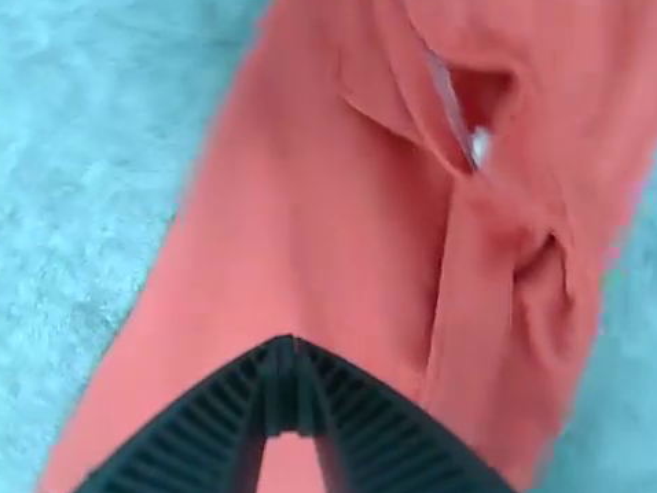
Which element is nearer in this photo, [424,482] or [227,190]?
[424,482]

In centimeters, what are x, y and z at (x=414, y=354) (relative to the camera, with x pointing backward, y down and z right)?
(-20.4, 3.6, 2.8)

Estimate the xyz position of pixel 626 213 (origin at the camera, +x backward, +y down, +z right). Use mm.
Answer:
(-192, -10, 92)

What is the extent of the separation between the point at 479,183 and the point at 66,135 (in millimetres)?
139

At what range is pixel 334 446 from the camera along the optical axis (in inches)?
3.83

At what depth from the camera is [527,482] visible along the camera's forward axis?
0.21 m

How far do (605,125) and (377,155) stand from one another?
0.226 ft

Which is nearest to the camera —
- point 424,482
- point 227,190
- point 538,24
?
point 424,482

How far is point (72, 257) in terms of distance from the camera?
21.9cm

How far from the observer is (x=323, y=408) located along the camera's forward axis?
0.349 ft

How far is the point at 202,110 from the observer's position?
0.21 m

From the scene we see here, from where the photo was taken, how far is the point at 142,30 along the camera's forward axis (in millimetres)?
205

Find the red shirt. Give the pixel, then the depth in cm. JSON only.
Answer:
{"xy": [348, 221], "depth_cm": 20.2}

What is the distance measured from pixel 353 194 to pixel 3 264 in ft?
0.42

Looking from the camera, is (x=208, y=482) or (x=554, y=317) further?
(x=554, y=317)

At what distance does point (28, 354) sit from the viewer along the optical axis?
22.7 centimetres

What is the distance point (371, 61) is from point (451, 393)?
11.0cm

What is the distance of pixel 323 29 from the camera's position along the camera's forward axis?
196 millimetres
